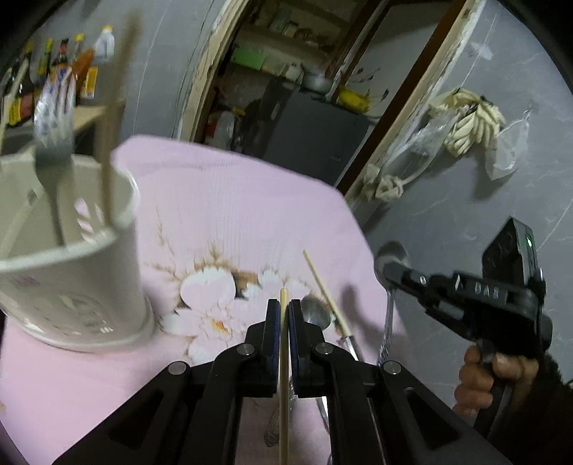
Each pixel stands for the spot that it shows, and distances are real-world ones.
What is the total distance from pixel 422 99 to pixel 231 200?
821mm

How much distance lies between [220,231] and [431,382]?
31.10 inches

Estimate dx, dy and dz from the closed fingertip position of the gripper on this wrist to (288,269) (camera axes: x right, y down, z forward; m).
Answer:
(0.006, -0.011, 0.130)

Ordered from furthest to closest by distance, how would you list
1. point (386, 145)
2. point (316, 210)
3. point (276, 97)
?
point (276, 97) > point (386, 145) > point (316, 210)

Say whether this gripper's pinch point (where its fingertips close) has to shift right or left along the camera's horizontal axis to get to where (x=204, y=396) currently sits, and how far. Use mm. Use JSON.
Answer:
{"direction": "left", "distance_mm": 24}

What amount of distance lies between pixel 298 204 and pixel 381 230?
0.667 m

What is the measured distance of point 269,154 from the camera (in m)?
1.055

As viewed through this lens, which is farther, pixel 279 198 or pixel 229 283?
pixel 279 198

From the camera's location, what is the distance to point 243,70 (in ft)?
4.282

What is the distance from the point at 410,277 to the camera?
156 millimetres

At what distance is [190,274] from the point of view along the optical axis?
198 mm

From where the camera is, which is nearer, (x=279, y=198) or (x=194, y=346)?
(x=194, y=346)

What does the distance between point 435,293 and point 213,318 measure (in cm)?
18.0

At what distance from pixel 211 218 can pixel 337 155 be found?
3.566 feet

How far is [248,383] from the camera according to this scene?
0.065m

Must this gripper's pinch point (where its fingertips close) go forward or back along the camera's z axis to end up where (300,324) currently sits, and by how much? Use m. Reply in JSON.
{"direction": "back", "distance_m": 0.033}

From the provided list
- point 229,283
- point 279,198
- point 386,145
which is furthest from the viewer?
point 386,145

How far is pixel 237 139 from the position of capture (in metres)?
1.519

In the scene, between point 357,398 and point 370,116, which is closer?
point 357,398

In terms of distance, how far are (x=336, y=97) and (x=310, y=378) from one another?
1.444 meters

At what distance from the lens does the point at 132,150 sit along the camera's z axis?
10.93 inches

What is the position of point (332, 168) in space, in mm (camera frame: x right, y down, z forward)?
(287, -471, 1209)

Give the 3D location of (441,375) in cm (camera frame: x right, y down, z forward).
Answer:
(51.9, 41.5, 49.3)

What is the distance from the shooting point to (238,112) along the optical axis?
1.486m

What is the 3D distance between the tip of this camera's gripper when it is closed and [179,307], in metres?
0.103

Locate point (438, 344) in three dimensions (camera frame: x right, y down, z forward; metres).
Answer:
(0.512, 0.314, 0.544)

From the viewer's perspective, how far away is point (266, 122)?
1.071 metres
